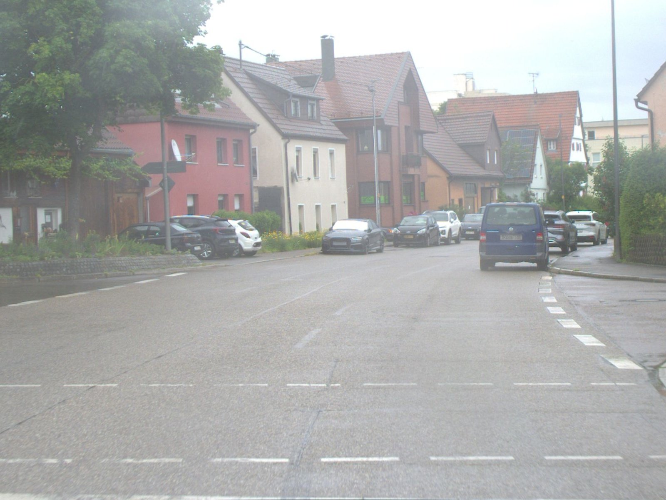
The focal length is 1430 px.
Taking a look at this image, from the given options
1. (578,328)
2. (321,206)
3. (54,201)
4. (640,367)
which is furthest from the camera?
(321,206)

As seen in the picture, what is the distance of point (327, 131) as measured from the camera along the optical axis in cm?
7099

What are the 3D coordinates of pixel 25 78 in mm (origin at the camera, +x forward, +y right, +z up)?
(39022, -8421, 4653)

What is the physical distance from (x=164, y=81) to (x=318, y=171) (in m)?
32.1

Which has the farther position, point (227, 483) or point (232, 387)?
point (232, 387)

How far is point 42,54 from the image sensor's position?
3678 cm

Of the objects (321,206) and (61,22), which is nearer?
(61,22)

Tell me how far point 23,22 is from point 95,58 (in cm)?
437

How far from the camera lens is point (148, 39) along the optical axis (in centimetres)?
3733

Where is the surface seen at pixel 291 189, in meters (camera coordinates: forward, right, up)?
(67.15, -1.95, 2.82)

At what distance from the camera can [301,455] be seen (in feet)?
30.8

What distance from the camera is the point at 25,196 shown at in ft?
148

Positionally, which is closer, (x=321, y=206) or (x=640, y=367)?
(x=640, y=367)

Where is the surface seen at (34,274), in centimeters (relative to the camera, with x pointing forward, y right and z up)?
(3558, -744, -62)

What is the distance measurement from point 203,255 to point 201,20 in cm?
716

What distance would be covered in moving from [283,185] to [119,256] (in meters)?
28.7

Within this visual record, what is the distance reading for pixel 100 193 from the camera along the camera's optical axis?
5025 centimetres

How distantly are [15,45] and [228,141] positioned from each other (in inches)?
906

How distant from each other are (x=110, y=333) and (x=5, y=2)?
2027 cm

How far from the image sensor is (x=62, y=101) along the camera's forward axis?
3667 centimetres

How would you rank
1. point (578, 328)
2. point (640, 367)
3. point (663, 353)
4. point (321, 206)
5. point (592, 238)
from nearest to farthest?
point (640, 367), point (663, 353), point (578, 328), point (592, 238), point (321, 206)

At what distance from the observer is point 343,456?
9.48 metres

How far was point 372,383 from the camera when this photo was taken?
13.7 meters
